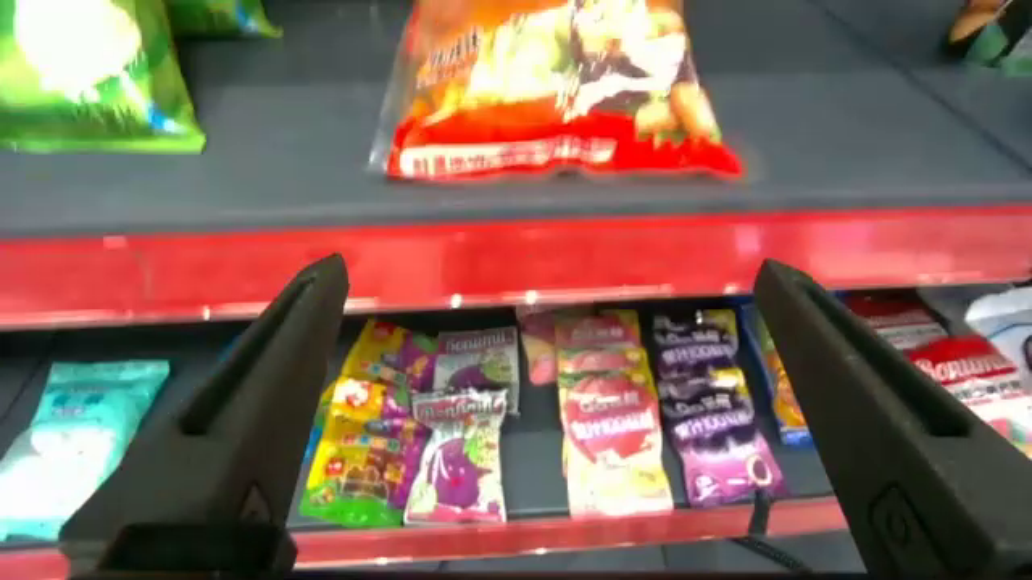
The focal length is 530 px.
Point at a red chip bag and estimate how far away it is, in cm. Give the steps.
Location: (557, 81)
Opposite edges: (389, 91), (703, 91)
Apparent span = 703 - 389 = 314 px
True span: about 15.7 cm
Distance = focal length * true span / apparent span = 530 * 15.7 / 314 = 26.5 cm
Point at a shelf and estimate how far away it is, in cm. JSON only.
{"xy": [147, 258], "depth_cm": 24.2}
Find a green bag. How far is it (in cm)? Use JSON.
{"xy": [89, 73], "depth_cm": 26.4}
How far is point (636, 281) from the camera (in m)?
0.26
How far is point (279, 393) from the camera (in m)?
0.09
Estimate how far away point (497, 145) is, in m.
0.26
